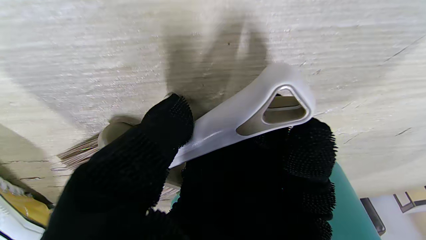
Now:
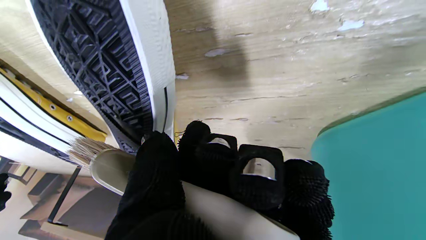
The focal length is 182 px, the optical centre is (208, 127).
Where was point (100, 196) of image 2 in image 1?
out of view
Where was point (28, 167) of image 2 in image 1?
out of view
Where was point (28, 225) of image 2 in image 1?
out of view
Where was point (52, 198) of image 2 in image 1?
out of view
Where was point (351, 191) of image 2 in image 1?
out of view
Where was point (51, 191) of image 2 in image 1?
out of view
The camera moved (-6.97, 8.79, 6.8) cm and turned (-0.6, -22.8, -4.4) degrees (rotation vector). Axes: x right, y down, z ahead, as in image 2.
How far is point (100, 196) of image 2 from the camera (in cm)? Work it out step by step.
In image 1: out of view, so can't triangulate
Depth ≈ 61.7 cm
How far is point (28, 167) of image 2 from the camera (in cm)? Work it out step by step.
In image 1: out of view, so can't triangulate
Depth ≈ 76.7 cm
